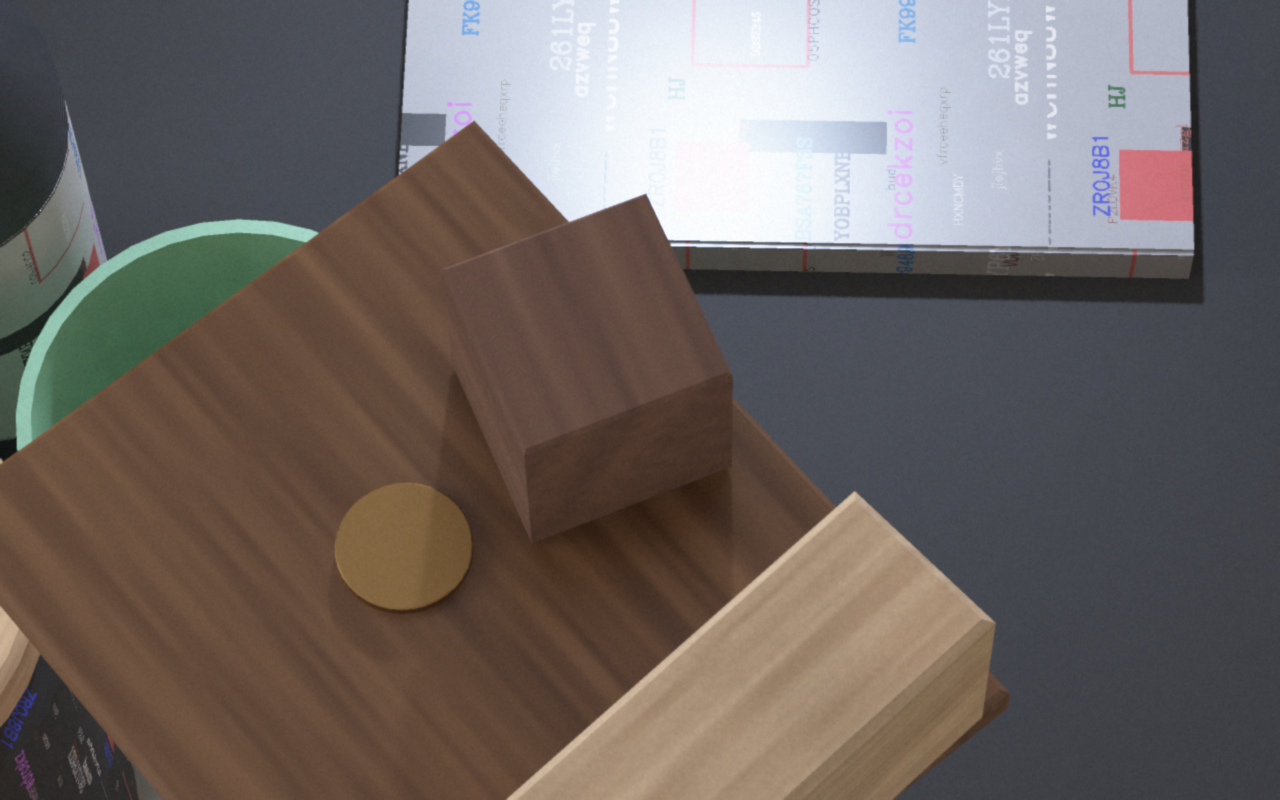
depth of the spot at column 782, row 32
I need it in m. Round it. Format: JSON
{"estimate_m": 1.04}
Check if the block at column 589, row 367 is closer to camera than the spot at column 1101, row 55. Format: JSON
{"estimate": true}
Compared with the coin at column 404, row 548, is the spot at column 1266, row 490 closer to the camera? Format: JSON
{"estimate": false}
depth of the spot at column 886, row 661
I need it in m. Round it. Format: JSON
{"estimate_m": 0.62}
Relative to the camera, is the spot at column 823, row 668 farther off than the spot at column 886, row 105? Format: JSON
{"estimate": false}
